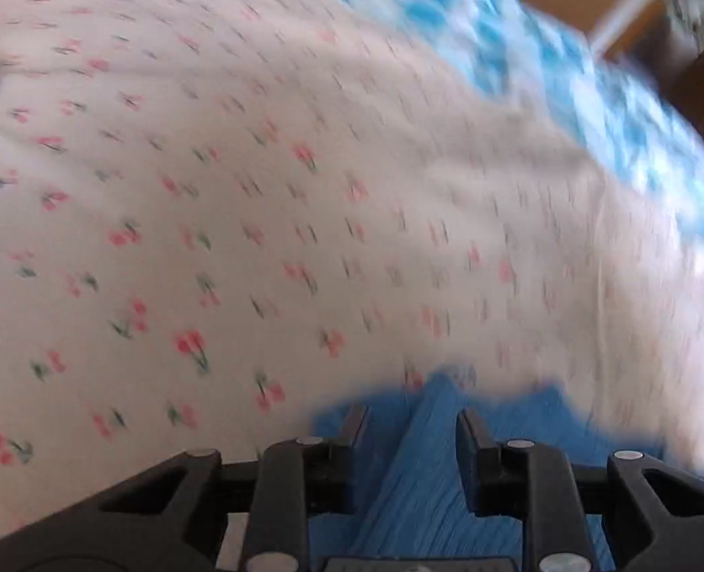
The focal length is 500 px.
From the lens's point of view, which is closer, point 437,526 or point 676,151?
point 437,526

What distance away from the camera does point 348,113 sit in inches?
13.76

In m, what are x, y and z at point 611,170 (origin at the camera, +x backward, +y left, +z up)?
(-0.487, -0.282, 0.131)

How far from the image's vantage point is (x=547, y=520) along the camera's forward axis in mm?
67

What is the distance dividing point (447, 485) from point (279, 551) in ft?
0.522

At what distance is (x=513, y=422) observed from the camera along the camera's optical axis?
0.772ft

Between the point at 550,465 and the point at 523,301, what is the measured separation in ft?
0.829

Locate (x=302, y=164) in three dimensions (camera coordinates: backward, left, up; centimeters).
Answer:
(-29.8, 3.1, 7.4)

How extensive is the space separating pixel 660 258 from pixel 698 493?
428mm

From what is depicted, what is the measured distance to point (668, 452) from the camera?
27.4cm

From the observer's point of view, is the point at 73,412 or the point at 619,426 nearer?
the point at 73,412

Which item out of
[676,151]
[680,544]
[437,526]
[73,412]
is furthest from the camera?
[676,151]

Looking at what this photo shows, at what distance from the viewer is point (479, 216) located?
0.346 metres

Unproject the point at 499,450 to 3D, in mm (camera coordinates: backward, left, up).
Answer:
(-104, -32, -37)

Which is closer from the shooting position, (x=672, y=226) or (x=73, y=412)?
(x=73, y=412)

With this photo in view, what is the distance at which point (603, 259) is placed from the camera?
394mm

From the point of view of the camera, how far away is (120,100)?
25.8 centimetres

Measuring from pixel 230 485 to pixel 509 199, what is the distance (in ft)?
1.062

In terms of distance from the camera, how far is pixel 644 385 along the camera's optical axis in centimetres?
32.9

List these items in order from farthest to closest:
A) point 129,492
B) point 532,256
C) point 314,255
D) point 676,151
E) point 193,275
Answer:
point 676,151
point 532,256
point 314,255
point 193,275
point 129,492

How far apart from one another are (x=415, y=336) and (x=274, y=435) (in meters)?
0.100

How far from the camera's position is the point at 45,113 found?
0.229m

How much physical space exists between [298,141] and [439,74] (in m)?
0.247
